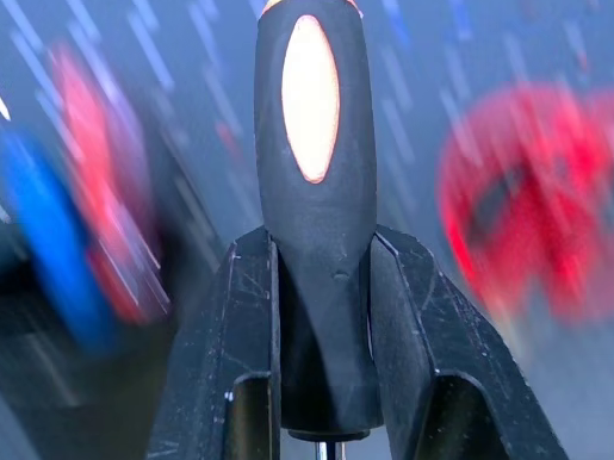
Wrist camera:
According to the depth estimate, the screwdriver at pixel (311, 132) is 9 centimetres from the camera.
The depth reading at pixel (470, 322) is 7 centimetres.
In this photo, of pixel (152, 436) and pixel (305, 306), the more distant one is pixel (305, 306).
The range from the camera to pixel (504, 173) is 23 centimetres.
